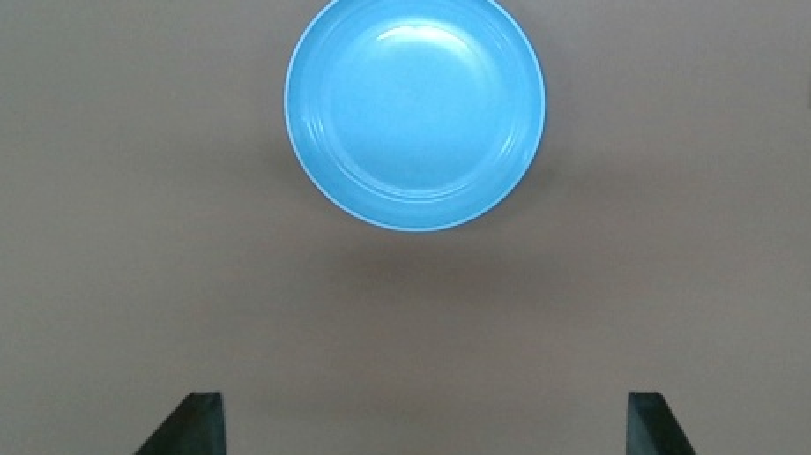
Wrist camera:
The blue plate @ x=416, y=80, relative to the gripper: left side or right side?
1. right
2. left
2

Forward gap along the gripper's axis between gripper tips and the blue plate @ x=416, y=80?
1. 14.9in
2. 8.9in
1

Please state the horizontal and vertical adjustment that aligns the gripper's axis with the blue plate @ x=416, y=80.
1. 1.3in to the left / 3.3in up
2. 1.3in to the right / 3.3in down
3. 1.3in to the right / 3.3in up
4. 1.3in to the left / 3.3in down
1

